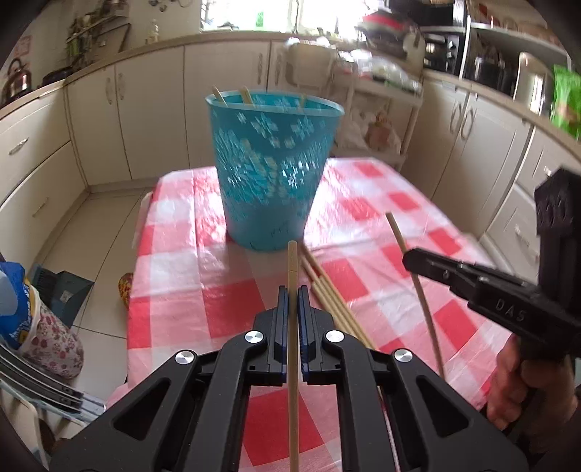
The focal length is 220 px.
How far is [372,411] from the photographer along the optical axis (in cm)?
4.3

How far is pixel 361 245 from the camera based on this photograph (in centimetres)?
28.0

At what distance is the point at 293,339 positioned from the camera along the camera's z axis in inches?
4.54

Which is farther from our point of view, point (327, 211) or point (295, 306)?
point (327, 211)

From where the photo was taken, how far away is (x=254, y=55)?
69.7 cm

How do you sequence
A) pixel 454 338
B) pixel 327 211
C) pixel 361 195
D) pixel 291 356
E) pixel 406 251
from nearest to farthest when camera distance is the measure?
pixel 291 356
pixel 406 251
pixel 454 338
pixel 327 211
pixel 361 195

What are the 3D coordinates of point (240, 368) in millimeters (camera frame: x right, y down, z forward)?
(-16, 43, 63)

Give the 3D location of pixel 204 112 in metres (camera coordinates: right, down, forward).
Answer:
(-0.379, -0.557, 0.843)

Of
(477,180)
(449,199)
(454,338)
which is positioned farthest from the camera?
(449,199)

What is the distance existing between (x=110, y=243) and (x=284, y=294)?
1.014 meters

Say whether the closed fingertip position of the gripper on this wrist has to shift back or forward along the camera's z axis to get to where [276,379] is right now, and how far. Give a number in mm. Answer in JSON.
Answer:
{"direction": "back", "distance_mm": 63}

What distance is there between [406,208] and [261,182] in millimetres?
292

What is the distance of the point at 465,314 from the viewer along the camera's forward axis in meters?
0.201

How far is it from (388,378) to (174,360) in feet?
0.249

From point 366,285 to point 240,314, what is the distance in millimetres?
138

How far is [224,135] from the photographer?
0.166 metres

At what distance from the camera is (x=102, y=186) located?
968 millimetres

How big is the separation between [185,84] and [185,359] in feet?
3.462

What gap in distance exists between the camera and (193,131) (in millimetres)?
897

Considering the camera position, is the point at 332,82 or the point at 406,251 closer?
the point at 406,251

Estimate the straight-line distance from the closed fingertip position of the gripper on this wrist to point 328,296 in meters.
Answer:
0.097

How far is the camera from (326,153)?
0.658 ft

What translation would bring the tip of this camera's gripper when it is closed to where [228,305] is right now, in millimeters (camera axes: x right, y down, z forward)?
(-56, 30, 67)

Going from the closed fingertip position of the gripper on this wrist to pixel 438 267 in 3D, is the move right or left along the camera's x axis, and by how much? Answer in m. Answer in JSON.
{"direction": "right", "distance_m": 0.103}

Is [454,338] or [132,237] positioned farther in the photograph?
[132,237]

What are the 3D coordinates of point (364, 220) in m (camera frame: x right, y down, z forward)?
(0.112, -0.024, 0.322)

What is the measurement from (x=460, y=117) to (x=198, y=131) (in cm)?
115.9
